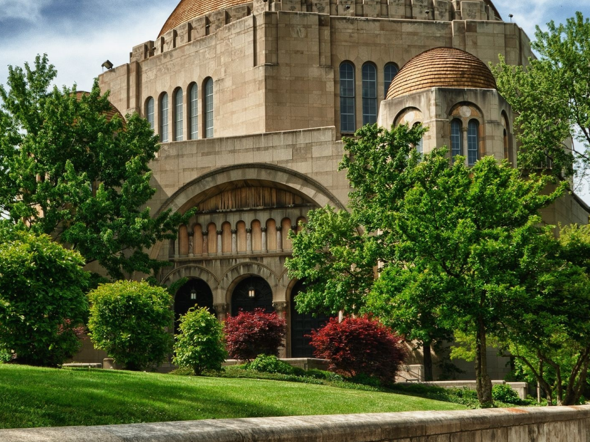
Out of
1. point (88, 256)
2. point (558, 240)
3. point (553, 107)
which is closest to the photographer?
point (558, 240)

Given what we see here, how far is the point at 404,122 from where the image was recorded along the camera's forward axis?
1251 inches

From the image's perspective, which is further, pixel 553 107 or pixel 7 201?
pixel 553 107

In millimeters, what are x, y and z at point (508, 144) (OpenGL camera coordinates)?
(8222, 2981, -32827)

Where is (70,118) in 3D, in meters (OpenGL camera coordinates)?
(-8.15, 3.75, -28.92)

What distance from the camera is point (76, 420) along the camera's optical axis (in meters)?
8.68

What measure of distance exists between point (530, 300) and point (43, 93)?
796 inches

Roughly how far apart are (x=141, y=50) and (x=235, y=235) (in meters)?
13.9

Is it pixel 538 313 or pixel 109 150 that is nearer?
pixel 538 313

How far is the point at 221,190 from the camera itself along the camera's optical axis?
112ft

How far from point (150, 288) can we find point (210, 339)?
2.17m

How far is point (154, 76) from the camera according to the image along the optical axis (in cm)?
4036

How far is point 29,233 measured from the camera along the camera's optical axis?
59.1 ft

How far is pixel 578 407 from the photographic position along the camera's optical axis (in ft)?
39.6

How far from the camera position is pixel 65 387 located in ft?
35.9

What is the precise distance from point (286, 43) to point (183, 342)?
19047 millimetres

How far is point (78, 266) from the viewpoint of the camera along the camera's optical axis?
56.5ft

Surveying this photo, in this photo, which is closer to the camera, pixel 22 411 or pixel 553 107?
pixel 22 411

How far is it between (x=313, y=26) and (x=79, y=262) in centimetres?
2260

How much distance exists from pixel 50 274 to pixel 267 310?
54.7ft

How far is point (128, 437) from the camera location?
12.6 ft

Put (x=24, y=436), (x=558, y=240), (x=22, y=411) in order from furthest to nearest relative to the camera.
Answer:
(x=558, y=240) → (x=22, y=411) → (x=24, y=436)

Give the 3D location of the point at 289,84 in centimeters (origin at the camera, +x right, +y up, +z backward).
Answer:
(-27, 609, -3658)
